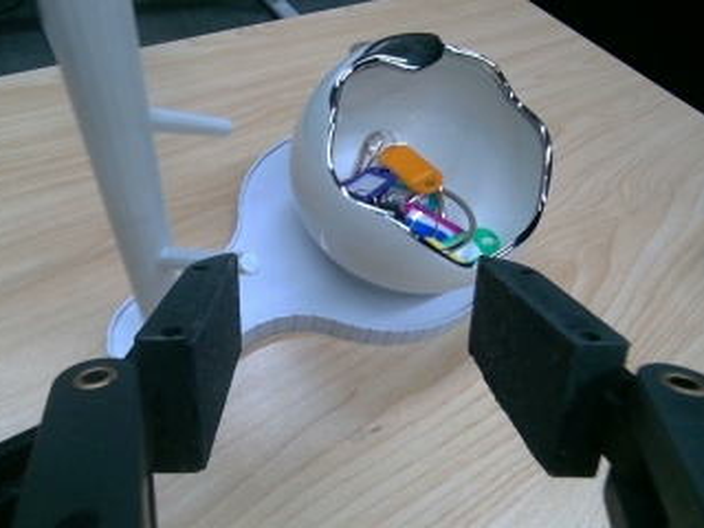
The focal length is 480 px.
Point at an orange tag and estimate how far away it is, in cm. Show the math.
Position in the image: (399, 157)
Edges: (389, 147), (436, 190)
Apparent size = sqrt((436 - 389)^2 + (190 - 147)^2) = 64 px
Actual size ≈ 4.1 cm
Distance from the camera = focal length * actual size / apparent size = 480 * 4.1 / 64 = 30.7 cm
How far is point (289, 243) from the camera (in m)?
0.282
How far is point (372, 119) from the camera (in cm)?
29.7
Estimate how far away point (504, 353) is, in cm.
8.9
